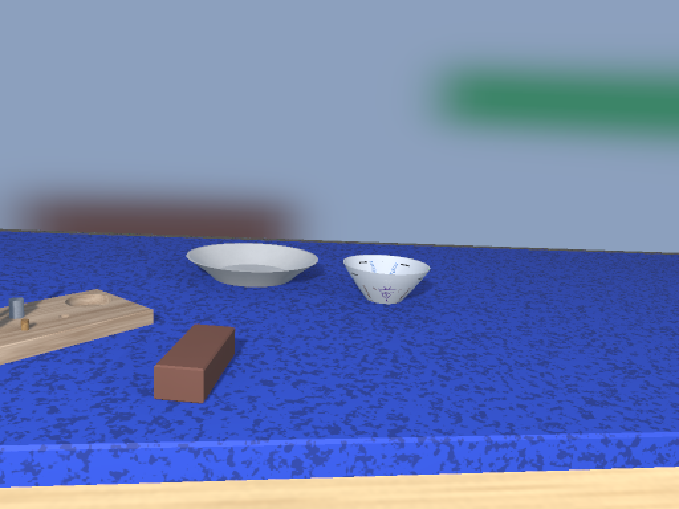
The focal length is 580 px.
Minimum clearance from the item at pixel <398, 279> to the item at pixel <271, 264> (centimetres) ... 4
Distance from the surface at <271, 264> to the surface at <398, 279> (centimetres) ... 19
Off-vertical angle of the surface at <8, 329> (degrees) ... 90
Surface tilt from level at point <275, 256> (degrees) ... 34
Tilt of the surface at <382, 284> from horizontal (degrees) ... 55
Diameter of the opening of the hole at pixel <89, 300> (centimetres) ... 4
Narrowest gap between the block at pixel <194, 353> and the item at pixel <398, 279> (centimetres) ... 17
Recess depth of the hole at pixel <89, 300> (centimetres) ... 1
